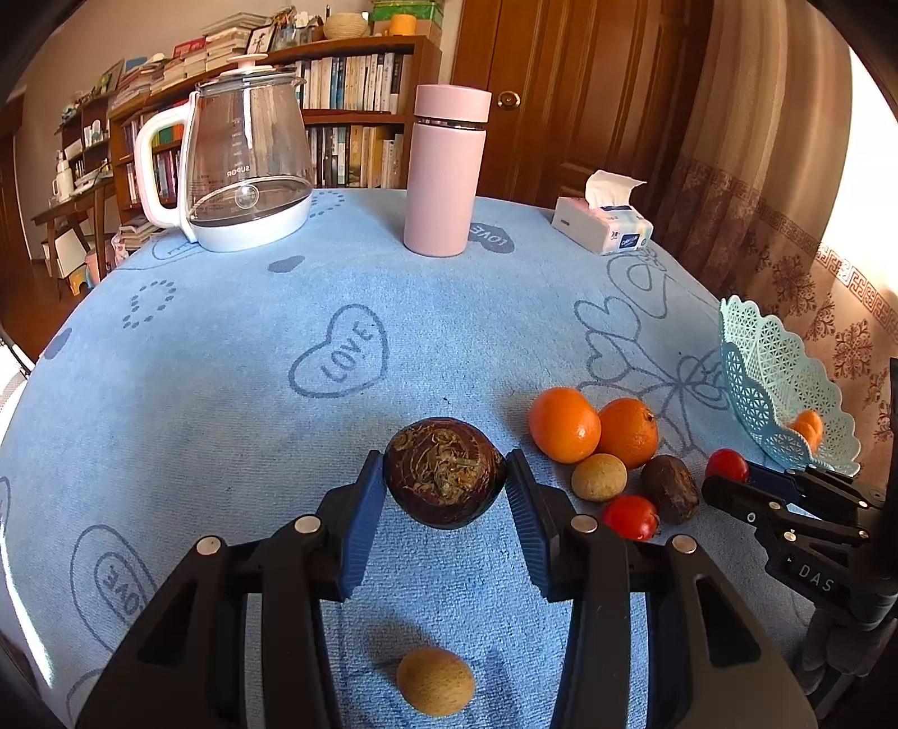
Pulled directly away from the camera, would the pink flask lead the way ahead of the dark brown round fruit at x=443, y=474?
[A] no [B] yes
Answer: B
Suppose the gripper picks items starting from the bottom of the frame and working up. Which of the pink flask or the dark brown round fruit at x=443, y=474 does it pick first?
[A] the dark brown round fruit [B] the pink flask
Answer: A
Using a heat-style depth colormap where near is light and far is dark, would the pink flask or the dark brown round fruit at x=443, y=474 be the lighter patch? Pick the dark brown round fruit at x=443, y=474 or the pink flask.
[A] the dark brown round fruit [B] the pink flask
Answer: A
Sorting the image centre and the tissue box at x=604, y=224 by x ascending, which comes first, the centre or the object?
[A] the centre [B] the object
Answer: A
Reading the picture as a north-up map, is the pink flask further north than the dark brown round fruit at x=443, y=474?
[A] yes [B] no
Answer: A
